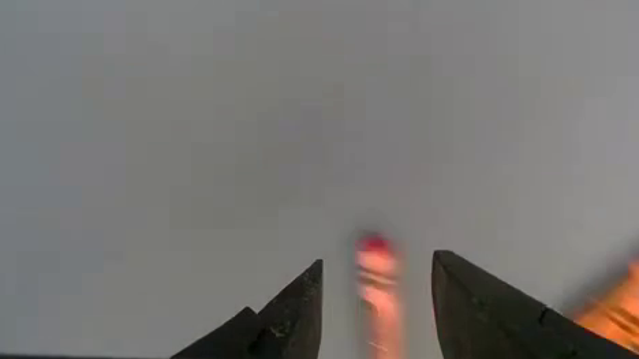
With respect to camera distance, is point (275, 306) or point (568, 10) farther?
point (568, 10)

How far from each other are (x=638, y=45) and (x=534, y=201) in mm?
62

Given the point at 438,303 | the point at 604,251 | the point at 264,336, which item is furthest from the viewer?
the point at 604,251

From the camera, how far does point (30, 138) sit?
135 millimetres

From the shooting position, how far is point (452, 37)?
0.462 feet

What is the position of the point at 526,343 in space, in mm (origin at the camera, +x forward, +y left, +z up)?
(60, -29, -23)

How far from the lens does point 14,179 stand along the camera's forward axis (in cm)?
13.8

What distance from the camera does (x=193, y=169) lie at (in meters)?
0.143

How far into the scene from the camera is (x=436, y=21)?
0.455 ft

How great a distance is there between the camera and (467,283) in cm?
8.2

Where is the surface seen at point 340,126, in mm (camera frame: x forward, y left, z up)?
(145, -7, 17)

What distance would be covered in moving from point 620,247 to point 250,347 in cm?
16.9

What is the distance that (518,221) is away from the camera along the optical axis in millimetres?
162

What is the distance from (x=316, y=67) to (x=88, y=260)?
99mm

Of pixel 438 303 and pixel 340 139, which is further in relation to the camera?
pixel 340 139

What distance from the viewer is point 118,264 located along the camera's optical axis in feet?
0.490

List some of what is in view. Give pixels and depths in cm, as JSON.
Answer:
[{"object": "orange crayon", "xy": [630, 303], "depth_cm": 17.0}]

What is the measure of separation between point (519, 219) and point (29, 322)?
0.586ft
